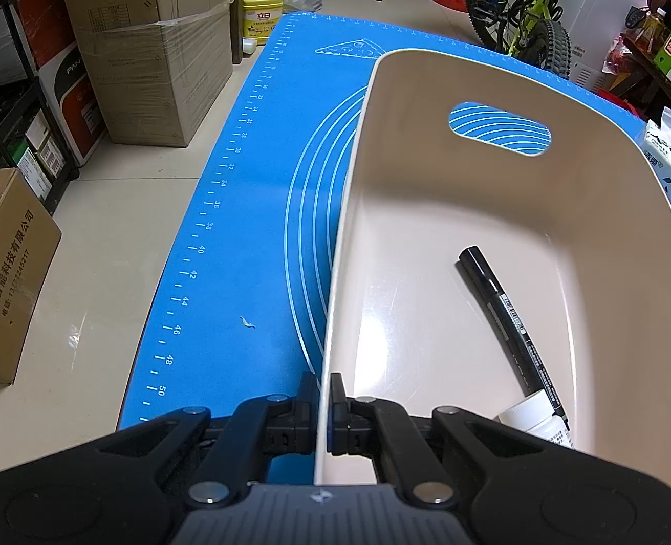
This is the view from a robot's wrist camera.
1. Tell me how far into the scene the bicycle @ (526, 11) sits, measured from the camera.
73.1 cm
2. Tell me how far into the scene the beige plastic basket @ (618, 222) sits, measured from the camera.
22.7 cm
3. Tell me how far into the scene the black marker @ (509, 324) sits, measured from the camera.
24.5 cm
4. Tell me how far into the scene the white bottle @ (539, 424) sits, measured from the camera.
20.1 cm
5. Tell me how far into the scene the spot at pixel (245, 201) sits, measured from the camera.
29.2 cm
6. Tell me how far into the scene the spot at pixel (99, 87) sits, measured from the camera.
75.9 cm
